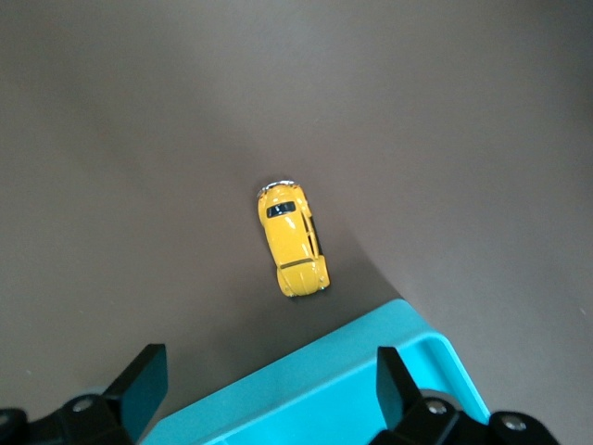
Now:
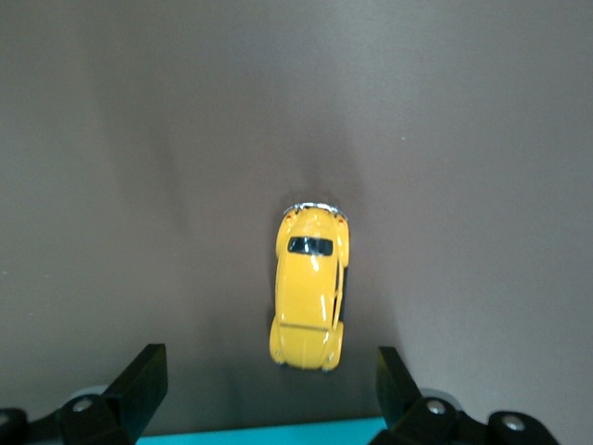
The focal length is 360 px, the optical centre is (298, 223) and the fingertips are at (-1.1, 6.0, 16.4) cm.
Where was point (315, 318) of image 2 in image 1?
[300, 254]
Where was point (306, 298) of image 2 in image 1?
[290, 243]
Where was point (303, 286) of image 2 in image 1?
[285, 236]
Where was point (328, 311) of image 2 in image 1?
[307, 247]
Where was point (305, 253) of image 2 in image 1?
[279, 215]
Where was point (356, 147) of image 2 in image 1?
[288, 137]
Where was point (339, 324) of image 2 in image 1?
[320, 256]
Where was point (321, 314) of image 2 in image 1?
[303, 250]
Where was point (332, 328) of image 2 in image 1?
[314, 257]
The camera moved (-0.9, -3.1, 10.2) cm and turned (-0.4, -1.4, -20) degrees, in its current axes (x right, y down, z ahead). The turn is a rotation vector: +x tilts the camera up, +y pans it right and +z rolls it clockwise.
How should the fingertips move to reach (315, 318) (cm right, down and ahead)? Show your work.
Match in image 1: (300, 254)
Lens distortion: small
Corrected for the turn = (300, 254) rotated by (0.4, 1.4, 20) degrees = (298, 252)
Disparity in y = 252 - 318 = -66 px
Pixels from centre = 252 - 223 = 29 px
Depth = (focal length × move down - pixels from centre × move ahead) / disparity = (360 × (-3.1) - 29 × 10.2) / (-66) = (-1116 - 295.8) / (-66) = -1411.8 / (-66) = 21.4 cm
Right of the camera = (x - centre x) × depth / focal length = (315 - 298) × 21.4 / 360 = 1.0 cm
Down from the camera = (y - centre y) × depth / focal length = (318 - 223) × 21.4 / 360 = 5.6 cm
From the fingertips = (right, down, depth) - fingertips = (1.0, 5.6, 21.4) - (-1.1, 6.0, 16.4) = (2.1, -0.4, 5.0) cm
Between the fingers? no
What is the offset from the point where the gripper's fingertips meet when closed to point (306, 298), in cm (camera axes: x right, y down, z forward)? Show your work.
Match in image 1: (290, 243)
Lens distortion: small
Corrected for the turn = (290, 243) rotated by (0.4, 1.4, 20) degrees = (293, 238)
Disparity in y = 238 - 298 = -60 px
Pixels from centre = 238 - 223 = 15 px
Depth = (focal length × move down - pixels from centre × move ahead) / disparity = (360 × (-3.1) - 15 × 10.2) / (-60) = (-1116 - 153) / (-60) = -1269 / (-60) = 21.1 cm
Right of the camera = (x - centre x) × depth / focal length = (306 - 298) × 21.1 / 360 = 0.5 cm
Down from the camera = (y - centre y) × depth / focal length = (298 - 223) × 21.1 / 360 = 4.4 cm
From the fingertips = (right, down, depth) - fingertips = (0.5, 4.4, 21.1) - (-1.1, 6.0, 16.4) = (1.6, -1.6, 4.7) cm
Between the fingers? no
